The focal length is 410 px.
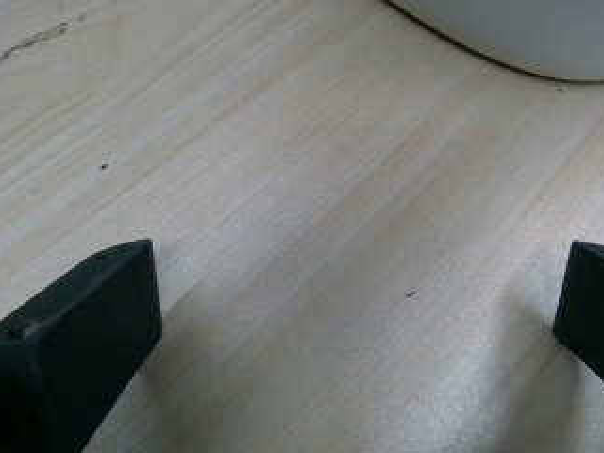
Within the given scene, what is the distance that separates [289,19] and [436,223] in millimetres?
93

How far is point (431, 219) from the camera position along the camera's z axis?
0.110 meters

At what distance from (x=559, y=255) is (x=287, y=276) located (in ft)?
0.233

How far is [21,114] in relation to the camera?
0.132 metres

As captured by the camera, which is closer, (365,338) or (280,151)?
(365,338)

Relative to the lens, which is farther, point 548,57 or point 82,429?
point 548,57

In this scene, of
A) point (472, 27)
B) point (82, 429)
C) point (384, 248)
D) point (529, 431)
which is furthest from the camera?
point (472, 27)

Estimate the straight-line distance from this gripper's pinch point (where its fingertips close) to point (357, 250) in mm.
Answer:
6

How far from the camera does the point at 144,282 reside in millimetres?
79

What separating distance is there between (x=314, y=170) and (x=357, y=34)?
0.059 meters

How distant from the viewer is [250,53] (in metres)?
0.140

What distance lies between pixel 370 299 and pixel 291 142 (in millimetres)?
52

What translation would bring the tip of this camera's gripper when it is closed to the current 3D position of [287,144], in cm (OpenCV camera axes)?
(-1.9, -3.2, 1.0)

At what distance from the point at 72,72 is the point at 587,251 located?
15.6 centimetres

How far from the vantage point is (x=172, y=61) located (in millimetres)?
140

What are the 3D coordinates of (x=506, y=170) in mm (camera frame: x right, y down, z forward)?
(59, -16, 116)

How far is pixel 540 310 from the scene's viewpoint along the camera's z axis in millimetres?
97

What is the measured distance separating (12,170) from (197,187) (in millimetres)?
56

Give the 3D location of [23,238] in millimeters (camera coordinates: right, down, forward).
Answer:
(-75, 3, 113)

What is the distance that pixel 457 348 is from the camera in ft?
0.310

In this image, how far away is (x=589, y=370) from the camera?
0.091 m

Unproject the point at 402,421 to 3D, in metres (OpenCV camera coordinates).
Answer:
(0.022, 0.043, 0.088)

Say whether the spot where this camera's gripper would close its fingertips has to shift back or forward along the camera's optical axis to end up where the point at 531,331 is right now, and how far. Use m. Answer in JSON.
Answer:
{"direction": "back", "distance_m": 0.018}

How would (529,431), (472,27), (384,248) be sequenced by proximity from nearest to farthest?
1. (529,431)
2. (384,248)
3. (472,27)

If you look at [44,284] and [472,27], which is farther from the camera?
[472,27]

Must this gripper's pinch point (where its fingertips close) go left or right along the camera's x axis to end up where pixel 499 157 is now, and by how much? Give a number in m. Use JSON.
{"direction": "right", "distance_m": 0.043}

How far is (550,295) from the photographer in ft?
0.325
